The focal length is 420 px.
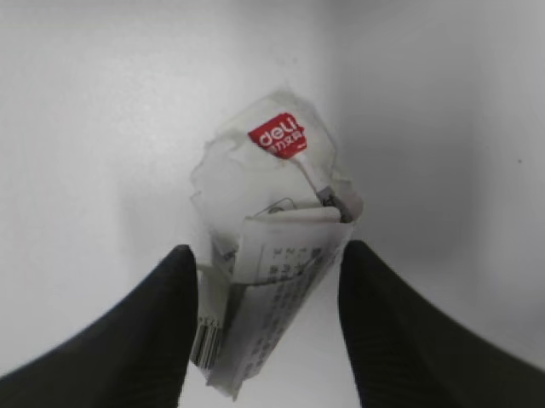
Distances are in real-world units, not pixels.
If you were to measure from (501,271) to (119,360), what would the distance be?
0.419 feet

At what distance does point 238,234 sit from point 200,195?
1.8 centimetres

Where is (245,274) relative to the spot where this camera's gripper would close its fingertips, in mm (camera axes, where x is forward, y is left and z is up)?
(-14, 6, 3)

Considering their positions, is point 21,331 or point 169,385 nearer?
point 169,385

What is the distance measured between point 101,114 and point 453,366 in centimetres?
11.1

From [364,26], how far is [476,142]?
5.1 centimetres

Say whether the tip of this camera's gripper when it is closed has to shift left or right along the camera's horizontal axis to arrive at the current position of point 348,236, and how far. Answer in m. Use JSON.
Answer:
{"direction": "right", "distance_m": 0.024}

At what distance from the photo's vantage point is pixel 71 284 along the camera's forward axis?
0.139m

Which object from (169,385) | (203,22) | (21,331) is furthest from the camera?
(21,331)

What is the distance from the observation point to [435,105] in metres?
0.129

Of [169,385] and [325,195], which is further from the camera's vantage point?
[325,195]

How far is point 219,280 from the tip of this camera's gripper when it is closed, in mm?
25

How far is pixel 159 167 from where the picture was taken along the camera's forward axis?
0.426 ft

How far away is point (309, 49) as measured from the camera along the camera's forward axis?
0.123m

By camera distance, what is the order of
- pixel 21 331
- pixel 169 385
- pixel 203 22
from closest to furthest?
1. pixel 169 385
2. pixel 203 22
3. pixel 21 331

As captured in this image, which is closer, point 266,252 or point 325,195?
point 266,252

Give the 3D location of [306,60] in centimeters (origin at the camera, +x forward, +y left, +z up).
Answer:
(12.4, -1.0, 3.8)

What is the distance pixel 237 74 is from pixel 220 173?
3.1cm

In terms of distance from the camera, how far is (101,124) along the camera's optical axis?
4.96 inches

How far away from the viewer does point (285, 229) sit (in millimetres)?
109

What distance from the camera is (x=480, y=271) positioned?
5.65 inches

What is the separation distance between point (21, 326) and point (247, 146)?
0.098 metres

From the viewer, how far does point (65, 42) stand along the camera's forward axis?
120 millimetres

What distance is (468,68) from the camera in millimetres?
126

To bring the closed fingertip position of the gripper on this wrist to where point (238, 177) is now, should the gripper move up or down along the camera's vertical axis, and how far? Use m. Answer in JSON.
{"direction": "up", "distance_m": 0.029}

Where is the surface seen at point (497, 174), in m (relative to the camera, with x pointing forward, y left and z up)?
(0.135, -0.072, 0.004)

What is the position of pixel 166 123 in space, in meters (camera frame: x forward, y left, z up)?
(0.127, 0.033, 0.020)
